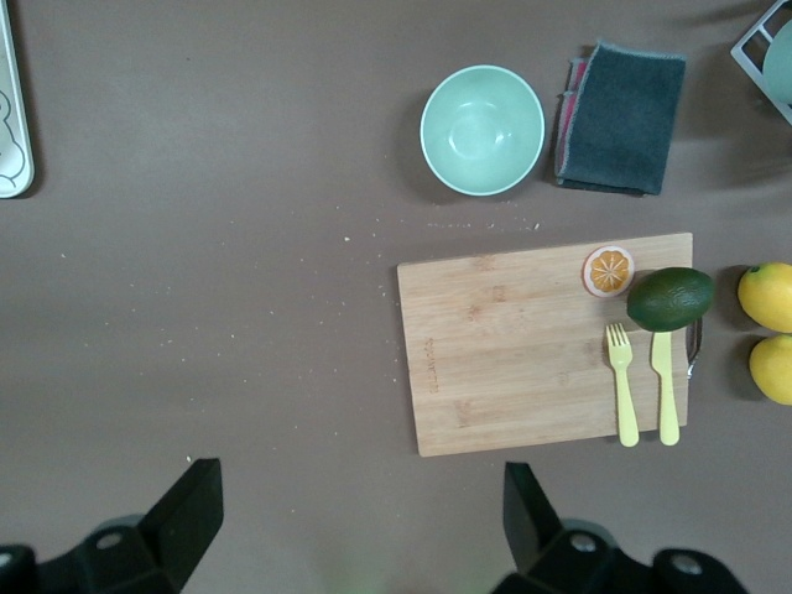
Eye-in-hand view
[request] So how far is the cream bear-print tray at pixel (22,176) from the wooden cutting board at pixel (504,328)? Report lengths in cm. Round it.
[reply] Approx. 55 centimetres.
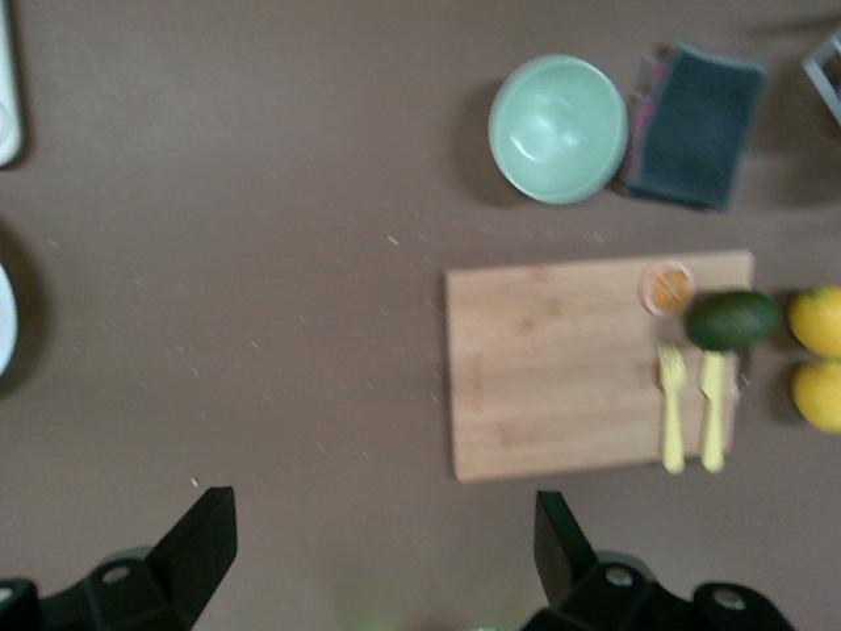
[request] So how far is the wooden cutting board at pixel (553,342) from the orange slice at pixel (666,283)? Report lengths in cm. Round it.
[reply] Approx. 13 centimetres.
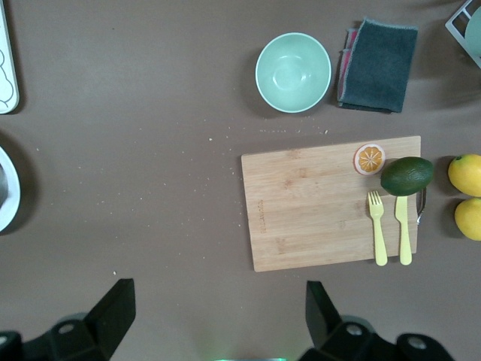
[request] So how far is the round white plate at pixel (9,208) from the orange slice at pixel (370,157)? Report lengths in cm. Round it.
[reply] Approx. 66 centimetres.
